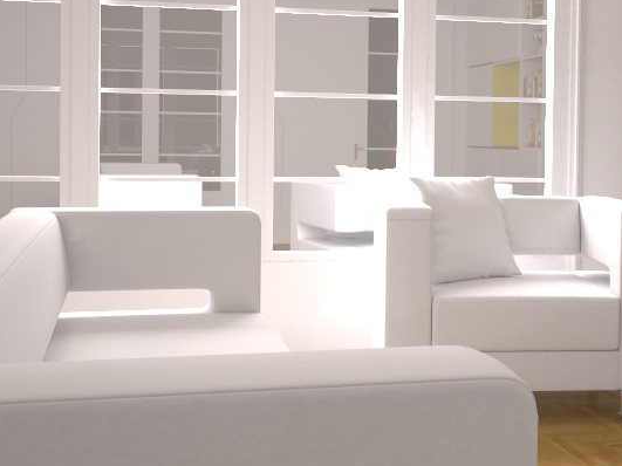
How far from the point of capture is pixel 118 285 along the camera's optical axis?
3450mm

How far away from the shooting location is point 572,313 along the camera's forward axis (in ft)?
12.9

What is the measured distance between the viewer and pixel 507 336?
3.94 m

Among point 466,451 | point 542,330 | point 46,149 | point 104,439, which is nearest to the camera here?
point 104,439

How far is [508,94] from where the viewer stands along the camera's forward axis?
17.1 feet

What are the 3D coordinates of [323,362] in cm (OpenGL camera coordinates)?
(2, -14, -116)

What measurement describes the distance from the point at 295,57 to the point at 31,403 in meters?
4.10

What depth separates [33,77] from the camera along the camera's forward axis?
15.8 ft

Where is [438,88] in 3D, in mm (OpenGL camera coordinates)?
(638, 724, -5140)

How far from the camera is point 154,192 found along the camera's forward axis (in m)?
4.95

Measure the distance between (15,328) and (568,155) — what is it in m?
3.82

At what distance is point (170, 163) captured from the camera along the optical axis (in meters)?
4.95

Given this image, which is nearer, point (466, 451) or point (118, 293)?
point (466, 451)

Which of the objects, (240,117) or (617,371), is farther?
(240,117)

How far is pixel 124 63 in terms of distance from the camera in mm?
4879

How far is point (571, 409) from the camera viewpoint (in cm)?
421

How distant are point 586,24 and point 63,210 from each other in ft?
9.82

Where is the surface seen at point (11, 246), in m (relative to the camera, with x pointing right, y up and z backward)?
(-0.64, -0.03, -2.31)

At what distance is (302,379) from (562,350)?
306cm

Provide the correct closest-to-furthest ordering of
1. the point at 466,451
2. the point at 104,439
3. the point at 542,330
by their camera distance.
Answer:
the point at 104,439, the point at 466,451, the point at 542,330

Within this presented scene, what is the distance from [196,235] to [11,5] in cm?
192

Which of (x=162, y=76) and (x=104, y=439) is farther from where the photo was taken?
(x=162, y=76)

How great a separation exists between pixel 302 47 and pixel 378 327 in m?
1.51
